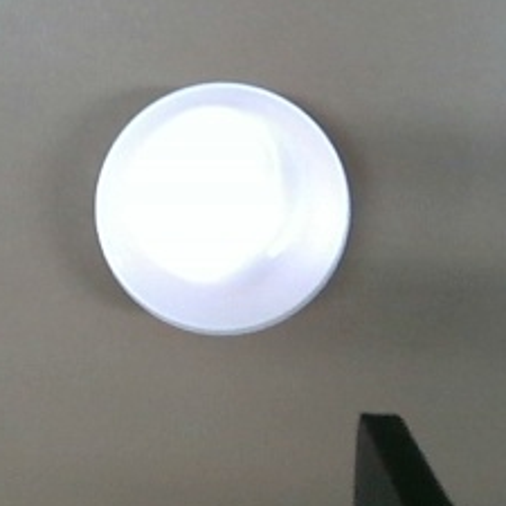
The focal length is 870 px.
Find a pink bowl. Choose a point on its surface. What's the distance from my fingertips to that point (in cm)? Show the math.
Where the fingertips would meet: at (100, 462), depth ≈ 16.4 cm
Pink bowl: at (223, 210), depth ≈ 45.8 cm
Forward = object depth - fingertip depth = 45.8 - 16.4 = 29.4 cm
Right of the fingertips ≈ 4.6 cm
Down from the fingertips ≈ -2.2 cm
Straight-line distance = √(forward² + right² + down²) = √(29.4² + 4.6² + (-2.2)²) = 29.8 cm
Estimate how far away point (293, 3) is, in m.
0.449
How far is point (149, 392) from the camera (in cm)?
46.9
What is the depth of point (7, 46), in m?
0.453
